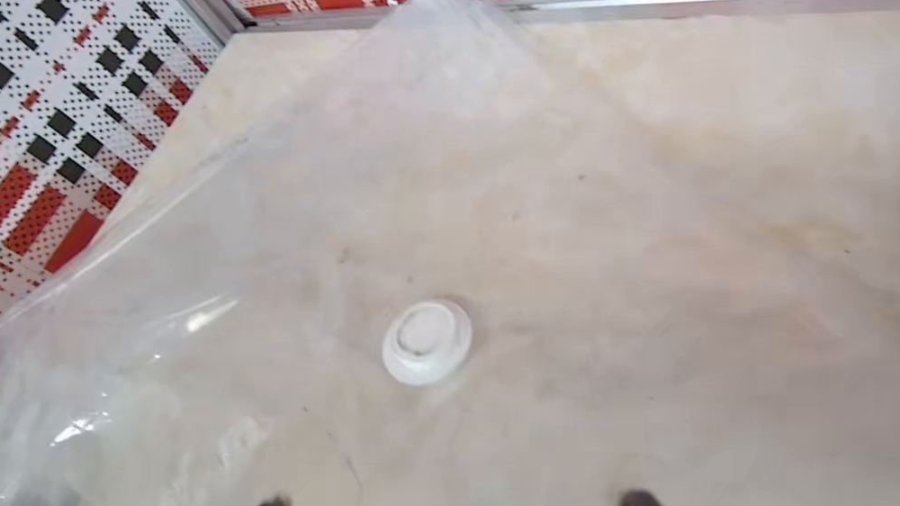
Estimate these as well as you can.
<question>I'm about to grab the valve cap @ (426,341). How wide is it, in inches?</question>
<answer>About 2.2 inches across.</answer>
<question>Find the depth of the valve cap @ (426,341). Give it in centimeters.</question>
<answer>Approximately 36.8 centimeters.</answer>
